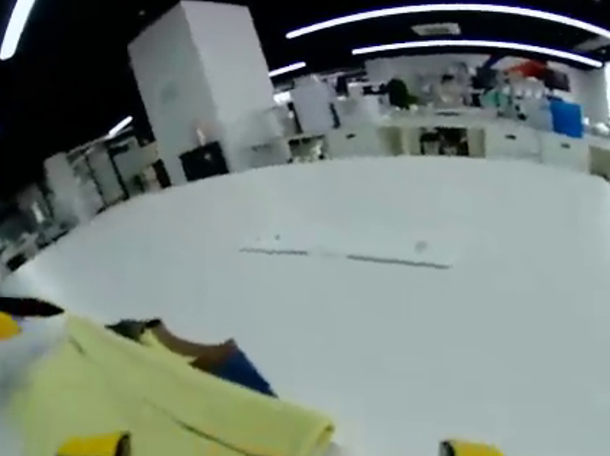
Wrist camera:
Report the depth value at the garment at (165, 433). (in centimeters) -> 15.1
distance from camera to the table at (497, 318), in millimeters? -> 201
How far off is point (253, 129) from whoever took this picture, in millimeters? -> 2887
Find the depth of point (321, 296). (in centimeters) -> 28.2
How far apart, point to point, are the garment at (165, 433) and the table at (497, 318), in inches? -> 10.4
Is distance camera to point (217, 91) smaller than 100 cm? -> No
